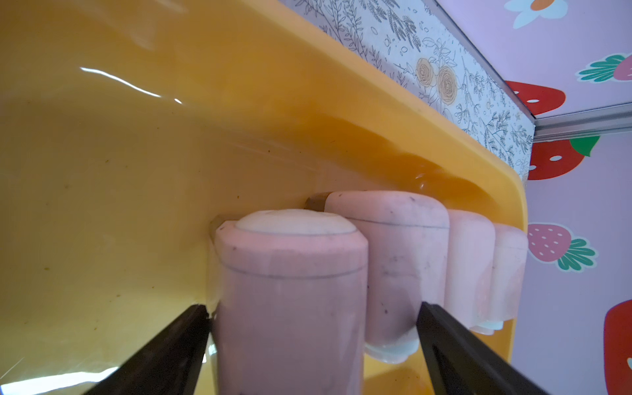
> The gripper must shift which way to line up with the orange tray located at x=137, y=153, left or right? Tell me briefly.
Left for the orange tray located at x=137, y=153.
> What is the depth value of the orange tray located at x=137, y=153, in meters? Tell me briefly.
About 0.113 m from the camera.
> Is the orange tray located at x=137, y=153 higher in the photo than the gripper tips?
Yes.
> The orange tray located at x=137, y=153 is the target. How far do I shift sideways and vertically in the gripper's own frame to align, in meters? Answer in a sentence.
The gripper should go 0.090 m to the left and 0.054 m up.
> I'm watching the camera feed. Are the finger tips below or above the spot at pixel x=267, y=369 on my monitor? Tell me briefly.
In the 2D image, the finger tips are above the spot at pixel x=267, y=369.
